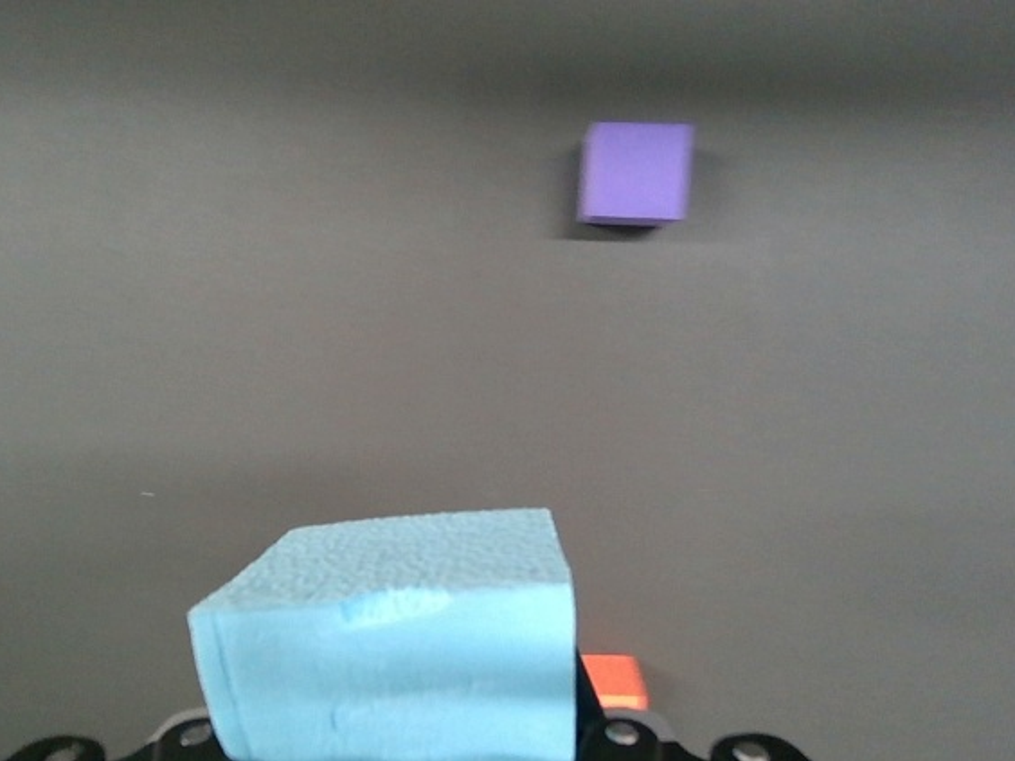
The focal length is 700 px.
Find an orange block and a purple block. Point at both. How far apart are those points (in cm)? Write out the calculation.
Orange block: at (614, 680), depth ≈ 55.8 cm
Purple block: at (636, 171), depth ≈ 46.4 cm
Difference across the image ≈ 37.4 cm
Depth difference = 55.8 − 46.4 = 9.4 cm
Distance = √(difference across the image² + depth difference²) = √(37.4² + 9.4²) = 38.6 cm
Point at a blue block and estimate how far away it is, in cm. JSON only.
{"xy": [389, 695], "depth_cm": 10.9}
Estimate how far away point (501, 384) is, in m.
0.55
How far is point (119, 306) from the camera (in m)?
0.56
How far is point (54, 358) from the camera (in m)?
0.58
